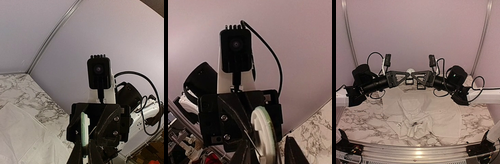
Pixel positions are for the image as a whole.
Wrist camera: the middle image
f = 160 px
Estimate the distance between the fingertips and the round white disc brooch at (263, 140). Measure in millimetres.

Roughly 12 mm.

